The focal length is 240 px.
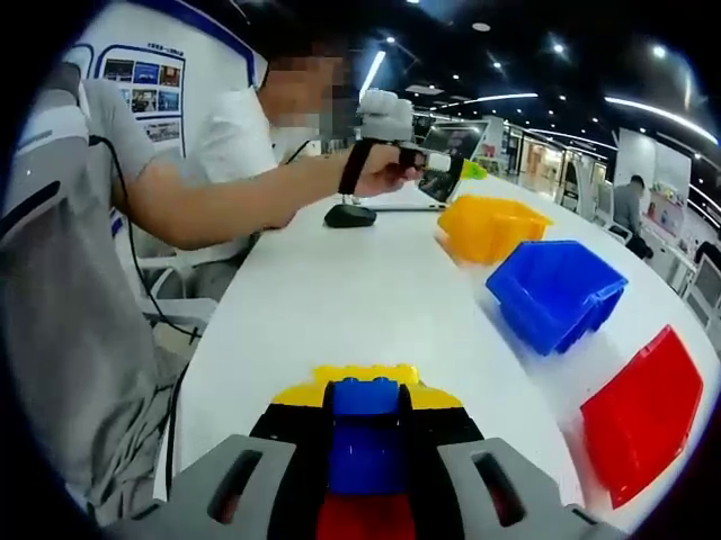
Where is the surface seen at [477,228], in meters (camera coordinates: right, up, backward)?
(0.161, 0.061, -0.314)

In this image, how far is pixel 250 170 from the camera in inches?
16.65

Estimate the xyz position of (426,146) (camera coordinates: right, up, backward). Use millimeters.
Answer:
(213, 435, -731)

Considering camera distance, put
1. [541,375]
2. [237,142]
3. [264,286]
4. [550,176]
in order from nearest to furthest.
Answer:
[541,375]
[264,286]
[237,142]
[550,176]

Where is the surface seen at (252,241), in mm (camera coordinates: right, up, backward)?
(-273, 73, -530)

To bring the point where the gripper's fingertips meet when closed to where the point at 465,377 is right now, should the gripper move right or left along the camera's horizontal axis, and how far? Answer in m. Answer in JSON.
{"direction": "right", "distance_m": 0.074}

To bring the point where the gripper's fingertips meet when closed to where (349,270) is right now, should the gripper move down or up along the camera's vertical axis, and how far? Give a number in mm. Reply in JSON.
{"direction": "up", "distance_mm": 56}

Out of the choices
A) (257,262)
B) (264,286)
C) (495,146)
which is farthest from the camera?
(495,146)

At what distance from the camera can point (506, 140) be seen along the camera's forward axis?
4.326m

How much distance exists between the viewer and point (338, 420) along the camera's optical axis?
95 millimetres

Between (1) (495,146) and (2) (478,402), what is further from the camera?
(1) (495,146)

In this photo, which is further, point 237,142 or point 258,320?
point 237,142

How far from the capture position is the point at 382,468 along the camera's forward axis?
0.071m

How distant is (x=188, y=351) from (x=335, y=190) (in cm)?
35.2

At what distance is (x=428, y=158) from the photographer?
0.272 m

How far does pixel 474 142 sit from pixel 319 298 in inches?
20.17

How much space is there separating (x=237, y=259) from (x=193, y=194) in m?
0.305

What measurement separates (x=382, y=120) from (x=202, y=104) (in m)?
0.427

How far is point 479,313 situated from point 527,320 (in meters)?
0.063

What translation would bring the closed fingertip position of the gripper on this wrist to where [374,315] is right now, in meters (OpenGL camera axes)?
(-0.002, 0.010, -0.116)

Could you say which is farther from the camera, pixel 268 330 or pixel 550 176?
pixel 550 176

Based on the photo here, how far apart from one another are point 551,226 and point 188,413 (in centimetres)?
82.2

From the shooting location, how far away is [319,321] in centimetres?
23.5

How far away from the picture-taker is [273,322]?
23.0cm

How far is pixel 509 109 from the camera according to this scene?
390.4 cm

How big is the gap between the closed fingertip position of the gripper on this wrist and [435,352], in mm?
91

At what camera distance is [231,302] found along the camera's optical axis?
255 mm
